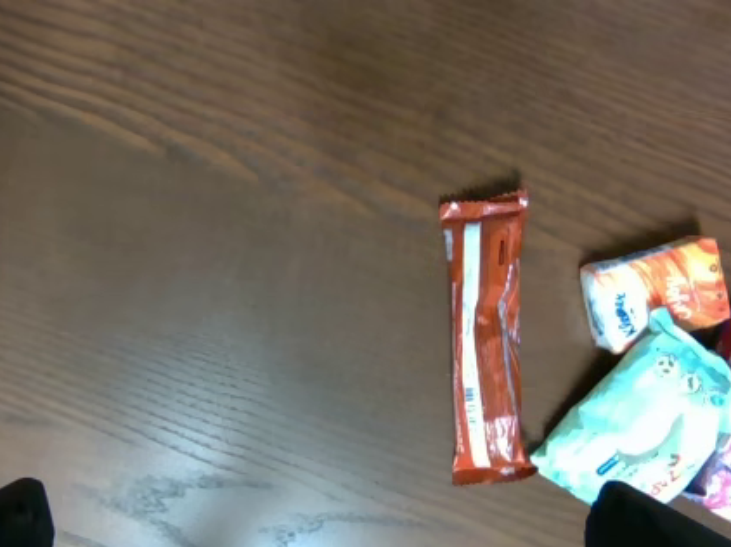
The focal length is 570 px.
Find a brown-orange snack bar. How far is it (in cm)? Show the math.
Pixel: (480, 224)
Opposite edges: (483, 200), (491, 482)
Span in pixels = √((491 − 483)² + (482 − 200)²) = 282 px
Physical span ≈ 17.8 cm
Depth = focal length × physical span ÷ span in pixels = 570 × 17.8 ÷ 282 = 36.0 cm
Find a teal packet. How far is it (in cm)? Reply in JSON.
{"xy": [634, 438], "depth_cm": 32.5}
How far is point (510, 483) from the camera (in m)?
0.37
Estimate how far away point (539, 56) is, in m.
0.34
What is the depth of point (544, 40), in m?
0.34
